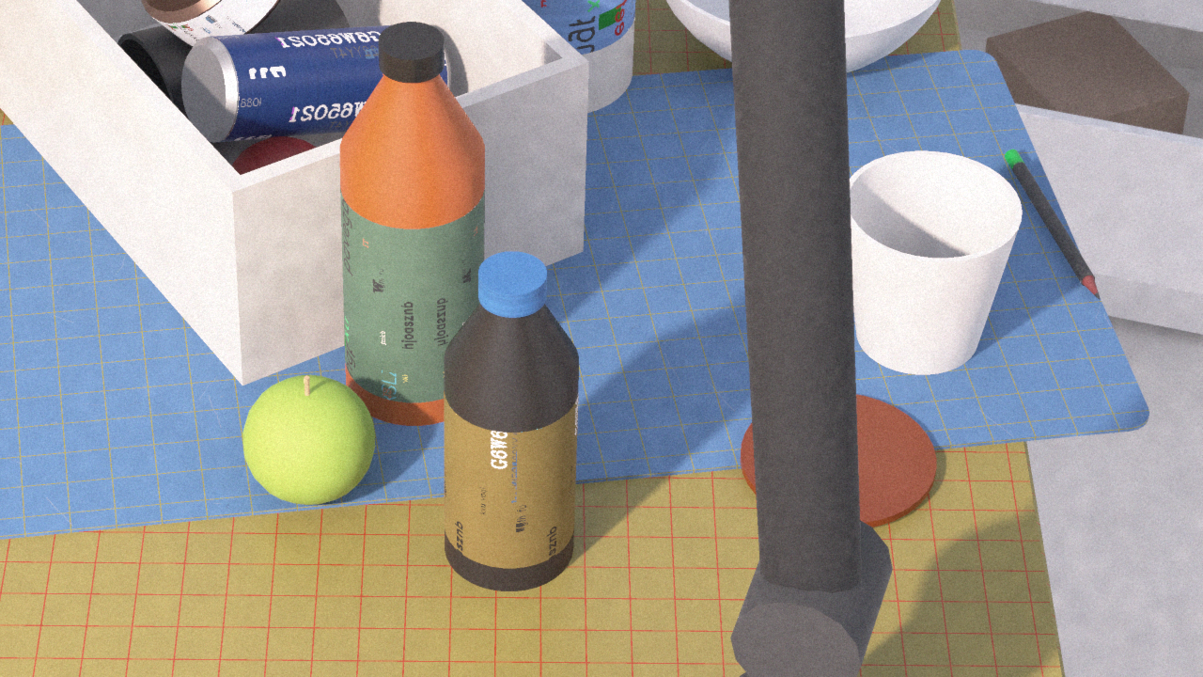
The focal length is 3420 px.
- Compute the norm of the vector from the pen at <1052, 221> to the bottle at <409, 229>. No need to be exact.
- 0.4 meters.
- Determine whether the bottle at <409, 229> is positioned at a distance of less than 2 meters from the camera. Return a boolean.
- True
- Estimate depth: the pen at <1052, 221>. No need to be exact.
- 1.8 meters.
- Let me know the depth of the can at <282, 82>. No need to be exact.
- 1.7 meters.
